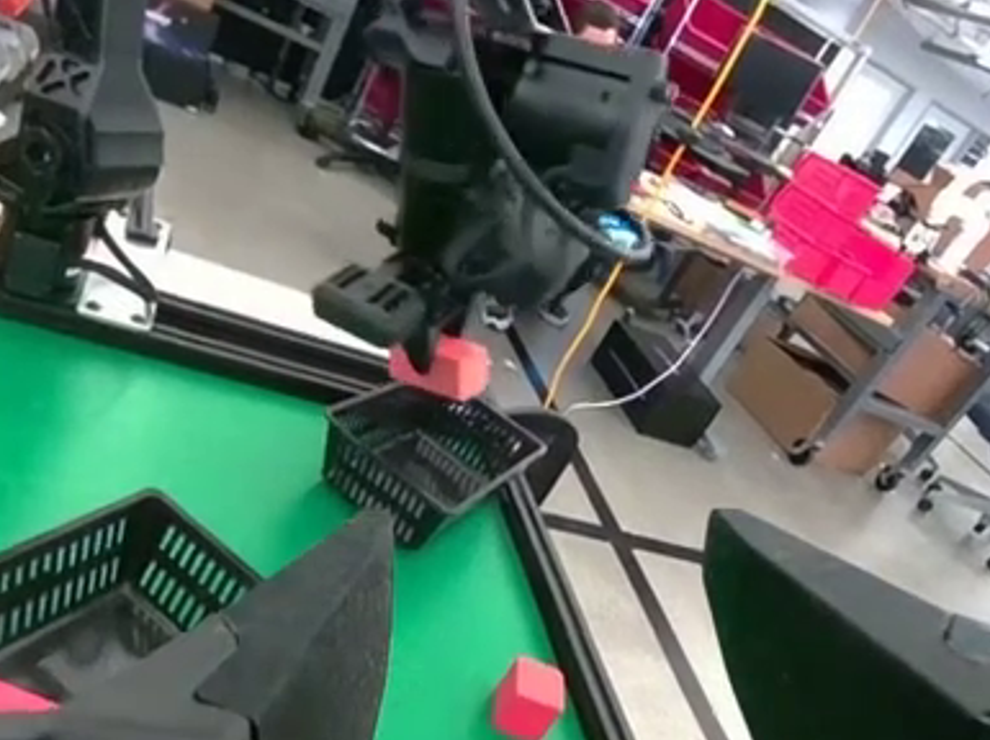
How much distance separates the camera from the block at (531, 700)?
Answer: 17.7 in
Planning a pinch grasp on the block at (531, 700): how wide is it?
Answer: 1.4 in
